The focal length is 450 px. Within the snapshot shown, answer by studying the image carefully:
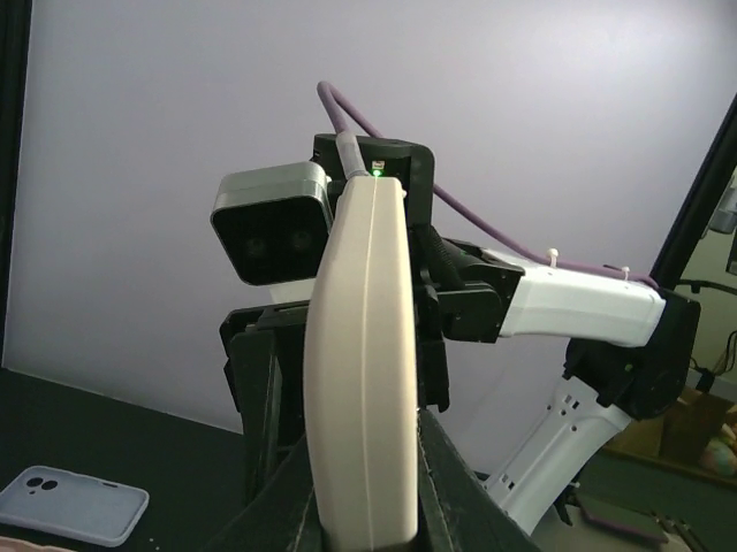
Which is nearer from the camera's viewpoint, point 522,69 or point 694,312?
point 694,312

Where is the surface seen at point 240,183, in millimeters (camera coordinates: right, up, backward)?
(-47, 35, -163)

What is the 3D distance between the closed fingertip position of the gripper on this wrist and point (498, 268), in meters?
0.225

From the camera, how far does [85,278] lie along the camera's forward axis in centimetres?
74.1

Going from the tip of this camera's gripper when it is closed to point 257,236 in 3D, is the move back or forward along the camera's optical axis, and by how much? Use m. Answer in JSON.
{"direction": "forward", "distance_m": 0.069}

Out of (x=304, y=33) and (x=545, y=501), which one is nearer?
(x=545, y=501)

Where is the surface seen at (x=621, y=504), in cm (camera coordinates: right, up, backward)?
(47.1, -42.2, -83.7)

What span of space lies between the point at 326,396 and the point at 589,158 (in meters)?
0.718

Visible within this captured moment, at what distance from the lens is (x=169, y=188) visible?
0.697 metres

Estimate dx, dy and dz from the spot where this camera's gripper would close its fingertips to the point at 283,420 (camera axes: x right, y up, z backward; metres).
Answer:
(-0.032, -0.018, -0.067)

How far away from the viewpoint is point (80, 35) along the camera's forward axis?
63.9cm

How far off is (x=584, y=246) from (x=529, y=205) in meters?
0.113

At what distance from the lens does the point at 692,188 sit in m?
0.672

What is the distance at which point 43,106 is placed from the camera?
667 mm

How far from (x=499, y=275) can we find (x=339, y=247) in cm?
24.4

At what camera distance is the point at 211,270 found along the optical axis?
732 millimetres

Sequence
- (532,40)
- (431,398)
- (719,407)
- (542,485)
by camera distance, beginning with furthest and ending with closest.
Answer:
1. (719,407)
2. (532,40)
3. (542,485)
4. (431,398)

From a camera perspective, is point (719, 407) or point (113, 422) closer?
point (113, 422)

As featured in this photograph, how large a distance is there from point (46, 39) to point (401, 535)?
2.746 feet

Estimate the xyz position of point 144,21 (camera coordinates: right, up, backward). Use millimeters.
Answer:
(-318, 365, -631)

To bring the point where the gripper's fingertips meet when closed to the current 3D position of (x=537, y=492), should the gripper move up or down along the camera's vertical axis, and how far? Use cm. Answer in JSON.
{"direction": "down", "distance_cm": 18.2}

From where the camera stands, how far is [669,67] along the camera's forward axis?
630 mm

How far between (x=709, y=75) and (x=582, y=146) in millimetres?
194

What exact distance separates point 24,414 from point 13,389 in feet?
0.203

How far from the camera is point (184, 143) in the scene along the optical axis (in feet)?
2.222

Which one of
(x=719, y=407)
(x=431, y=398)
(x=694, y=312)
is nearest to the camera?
(x=431, y=398)

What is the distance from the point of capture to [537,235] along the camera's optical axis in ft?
2.301
